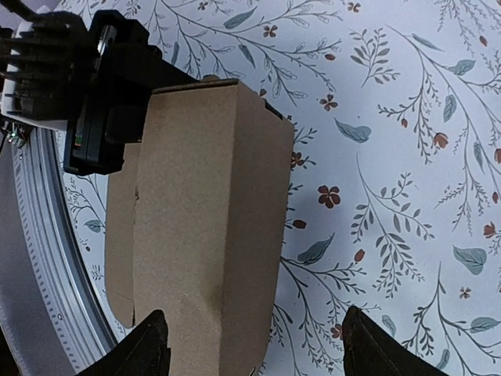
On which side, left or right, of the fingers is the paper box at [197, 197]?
left
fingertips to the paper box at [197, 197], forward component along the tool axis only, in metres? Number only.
0.037
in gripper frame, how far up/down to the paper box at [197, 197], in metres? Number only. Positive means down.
-0.036
